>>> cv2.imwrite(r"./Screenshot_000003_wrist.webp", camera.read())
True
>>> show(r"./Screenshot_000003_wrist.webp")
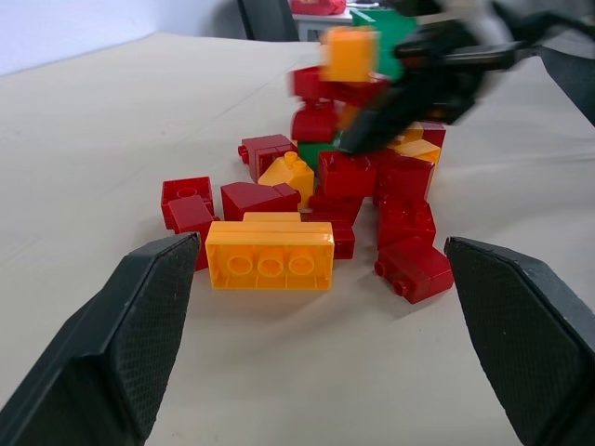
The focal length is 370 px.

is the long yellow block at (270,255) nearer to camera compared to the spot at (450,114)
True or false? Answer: True
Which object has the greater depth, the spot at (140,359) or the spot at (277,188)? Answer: The spot at (277,188)
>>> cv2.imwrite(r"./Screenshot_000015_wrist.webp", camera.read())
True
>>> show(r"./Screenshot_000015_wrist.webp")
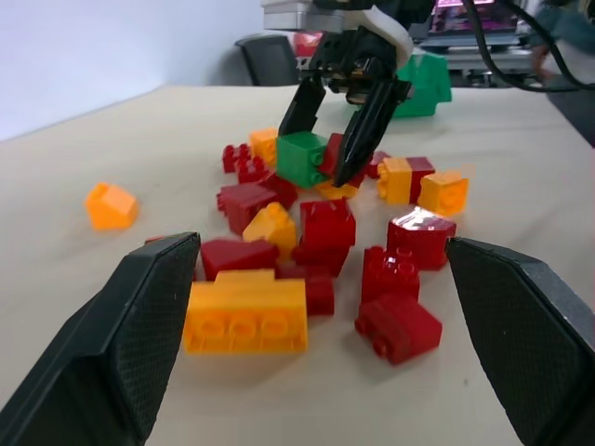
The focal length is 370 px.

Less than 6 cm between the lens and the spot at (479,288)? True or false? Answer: False
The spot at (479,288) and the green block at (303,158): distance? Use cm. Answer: About 19.2 cm
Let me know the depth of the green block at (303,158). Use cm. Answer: About 26.3 cm
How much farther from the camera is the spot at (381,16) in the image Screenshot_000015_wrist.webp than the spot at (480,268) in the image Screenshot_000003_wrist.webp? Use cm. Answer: 15.4 cm
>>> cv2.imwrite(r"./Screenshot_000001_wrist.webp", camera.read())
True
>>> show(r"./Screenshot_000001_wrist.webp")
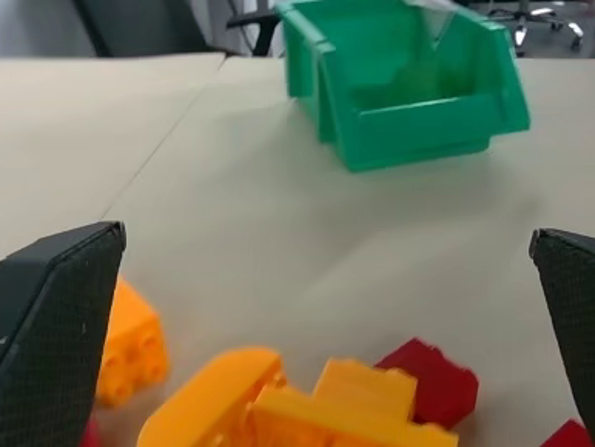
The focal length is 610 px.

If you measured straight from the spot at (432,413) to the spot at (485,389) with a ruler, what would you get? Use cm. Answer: About 3.8 cm
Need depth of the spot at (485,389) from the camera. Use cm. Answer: About 24.5 cm
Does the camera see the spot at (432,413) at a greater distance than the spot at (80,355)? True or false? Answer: True
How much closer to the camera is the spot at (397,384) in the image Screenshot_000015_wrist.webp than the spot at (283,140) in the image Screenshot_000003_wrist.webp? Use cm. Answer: 11.0 cm
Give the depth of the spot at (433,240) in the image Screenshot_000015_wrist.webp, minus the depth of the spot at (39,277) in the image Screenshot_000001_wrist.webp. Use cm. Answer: 13.7 cm
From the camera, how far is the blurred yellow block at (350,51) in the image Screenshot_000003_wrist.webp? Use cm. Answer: About 19.4 cm
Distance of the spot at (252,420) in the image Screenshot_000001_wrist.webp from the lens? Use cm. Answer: About 21.2 cm
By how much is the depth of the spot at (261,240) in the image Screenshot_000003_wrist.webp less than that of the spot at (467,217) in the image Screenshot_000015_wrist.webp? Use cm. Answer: 10.5 cm
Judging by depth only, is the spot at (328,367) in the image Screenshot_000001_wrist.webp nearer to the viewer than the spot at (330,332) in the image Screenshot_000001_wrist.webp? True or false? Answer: True
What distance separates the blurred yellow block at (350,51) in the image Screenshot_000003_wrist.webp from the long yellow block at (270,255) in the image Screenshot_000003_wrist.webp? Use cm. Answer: About 11.8 cm
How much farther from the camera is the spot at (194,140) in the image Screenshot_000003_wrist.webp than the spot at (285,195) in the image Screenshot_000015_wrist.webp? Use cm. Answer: 6.1 cm
